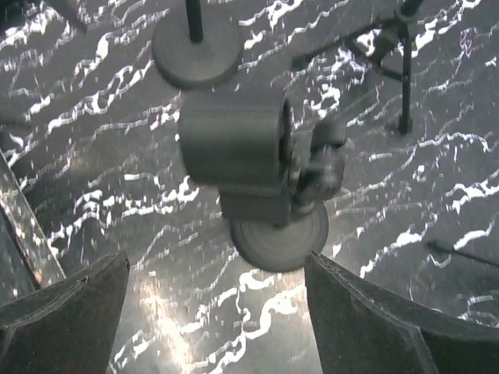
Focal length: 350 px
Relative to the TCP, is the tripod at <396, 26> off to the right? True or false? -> True.
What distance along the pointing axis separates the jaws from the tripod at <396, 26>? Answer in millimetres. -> About 268 mm.
